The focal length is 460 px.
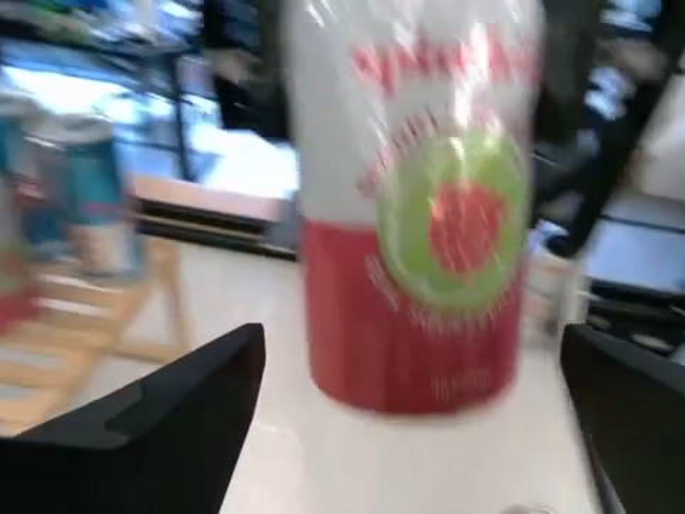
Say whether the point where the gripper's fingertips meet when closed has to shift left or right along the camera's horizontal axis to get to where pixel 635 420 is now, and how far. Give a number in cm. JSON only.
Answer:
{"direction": "right", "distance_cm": 3.5}

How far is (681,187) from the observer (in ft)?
9.34

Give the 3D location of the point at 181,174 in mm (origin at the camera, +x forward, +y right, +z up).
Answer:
(2418, -821, 420)

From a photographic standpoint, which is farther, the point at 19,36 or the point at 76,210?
the point at 19,36

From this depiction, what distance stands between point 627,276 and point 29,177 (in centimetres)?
242.3

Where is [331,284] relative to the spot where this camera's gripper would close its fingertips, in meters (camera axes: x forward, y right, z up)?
(0.002, -0.019, 0.014)

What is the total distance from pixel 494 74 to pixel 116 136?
0.32 meters

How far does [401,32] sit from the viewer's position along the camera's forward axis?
95 millimetres

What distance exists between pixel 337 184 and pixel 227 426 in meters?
0.06

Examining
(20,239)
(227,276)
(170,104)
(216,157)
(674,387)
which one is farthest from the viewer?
(216,157)

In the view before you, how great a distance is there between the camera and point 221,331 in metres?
0.59

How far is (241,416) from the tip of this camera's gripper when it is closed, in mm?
41

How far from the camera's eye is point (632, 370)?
78 millimetres

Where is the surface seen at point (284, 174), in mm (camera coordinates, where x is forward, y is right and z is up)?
(2611, -320, 458)

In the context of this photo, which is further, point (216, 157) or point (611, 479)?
point (216, 157)

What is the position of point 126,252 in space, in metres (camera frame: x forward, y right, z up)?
(0.377, -0.172, 0.004)

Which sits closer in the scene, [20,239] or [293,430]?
[20,239]

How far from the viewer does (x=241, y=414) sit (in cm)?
9.4

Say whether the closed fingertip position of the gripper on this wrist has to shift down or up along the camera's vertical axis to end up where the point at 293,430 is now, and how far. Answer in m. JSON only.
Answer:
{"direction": "down", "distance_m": 0.164}

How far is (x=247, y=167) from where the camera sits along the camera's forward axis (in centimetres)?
262.2

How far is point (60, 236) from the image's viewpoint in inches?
15.57

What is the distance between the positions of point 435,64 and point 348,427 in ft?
1.52

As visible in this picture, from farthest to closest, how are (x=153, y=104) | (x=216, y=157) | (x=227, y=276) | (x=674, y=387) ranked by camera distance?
(x=153, y=104)
(x=216, y=157)
(x=227, y=276)
(x=674, y=387)

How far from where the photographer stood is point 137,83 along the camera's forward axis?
10.067 ft

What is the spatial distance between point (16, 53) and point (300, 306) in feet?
11.88

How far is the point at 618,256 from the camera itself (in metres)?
2.29

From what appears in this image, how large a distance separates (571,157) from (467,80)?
1.811 feet
